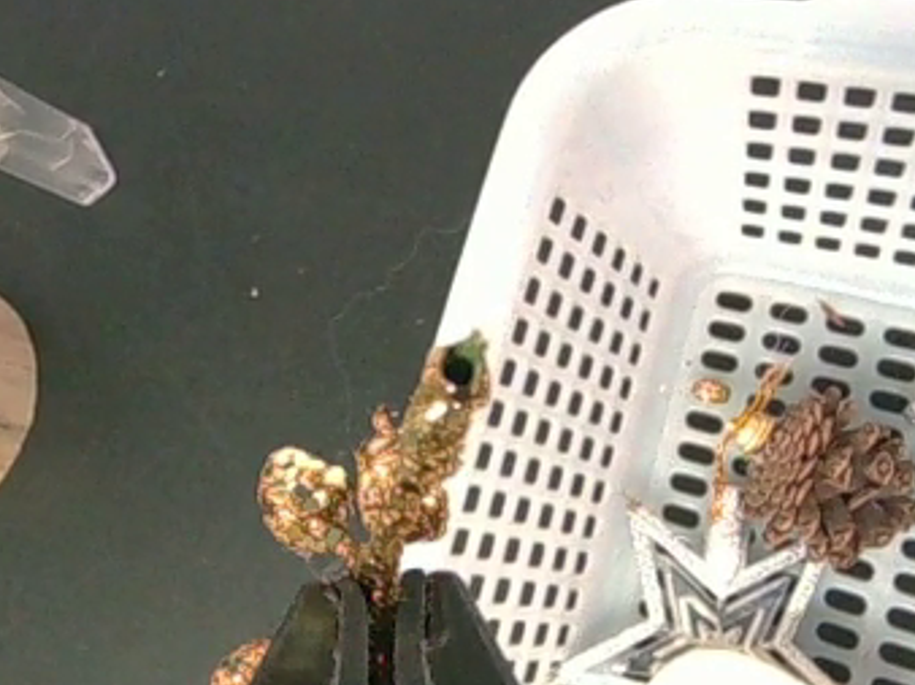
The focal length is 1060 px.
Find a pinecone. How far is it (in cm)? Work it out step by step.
Pixel: (832, 488)
Endpoints: (767, 443), (899, 533)
Apparent size = √((899 - 767)² + (533 - 443)²) = 160 px
Actual size ≈ 3.8 cm
Depth = focal length · actual size / apparent size = 1060 · 3.8 / 160 = 25.2 cm
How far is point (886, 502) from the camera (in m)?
0.272
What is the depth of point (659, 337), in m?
0.319
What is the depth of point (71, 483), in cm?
39.5
